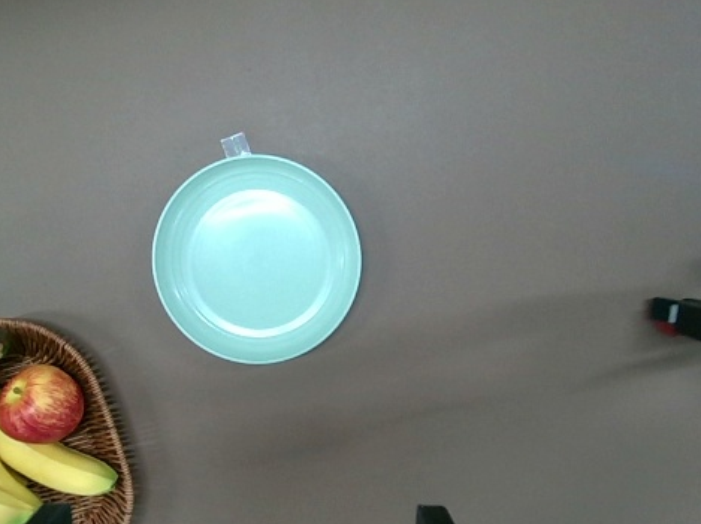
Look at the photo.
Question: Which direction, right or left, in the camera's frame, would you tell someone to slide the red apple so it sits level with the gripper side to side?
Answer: Right

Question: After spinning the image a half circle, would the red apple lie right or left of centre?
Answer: Right

